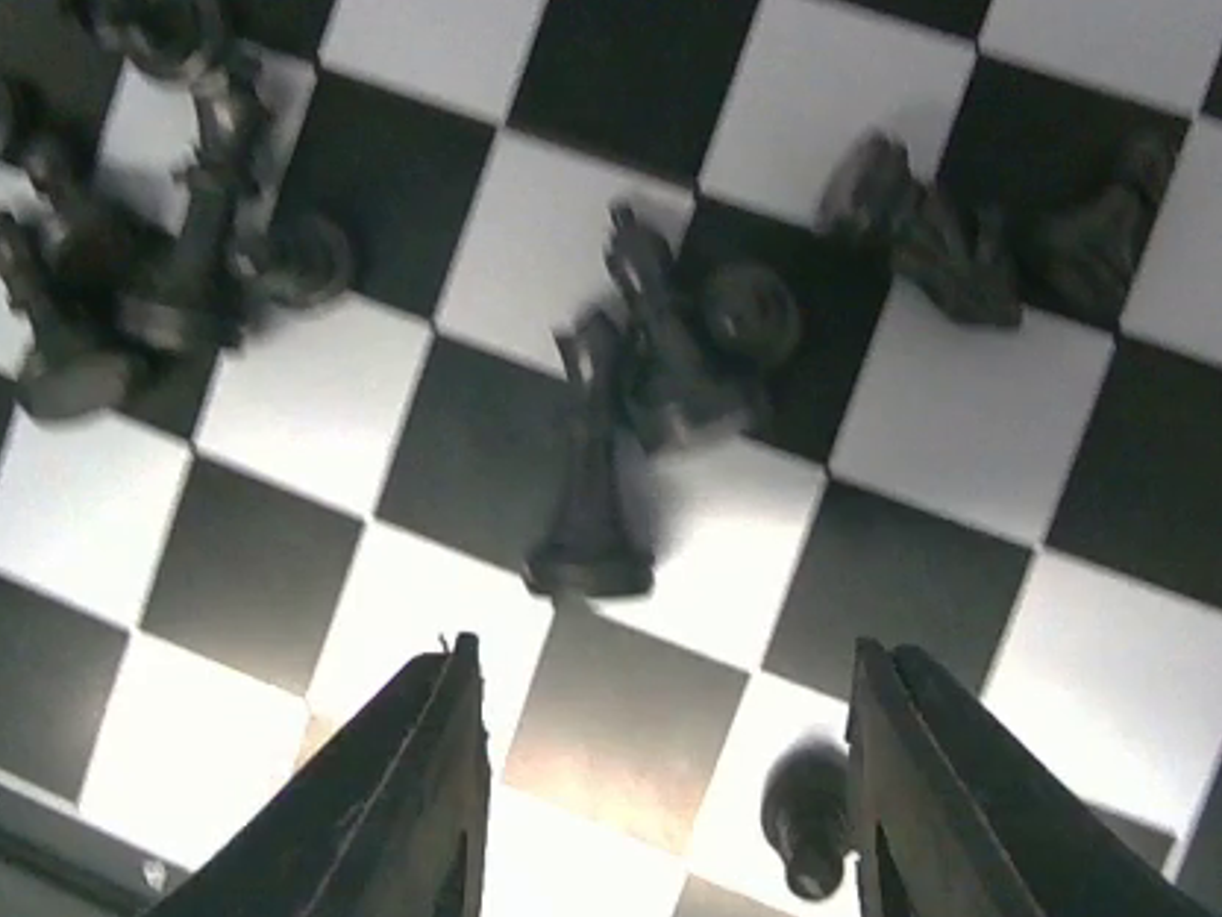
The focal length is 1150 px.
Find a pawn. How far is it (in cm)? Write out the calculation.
Position in the image: (806, 795)
Opposite edges: (806, 745), (806, 897)
Apparent size = 897 - 745 = 152 px
True size: about 2.0 cm
Distance from the camera = focal length * true size / apparent size = 1150 * 2.0 / 152 = 15.1 cm
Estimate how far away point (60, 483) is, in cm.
18.6
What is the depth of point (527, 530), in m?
0.174
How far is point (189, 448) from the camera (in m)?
0.183
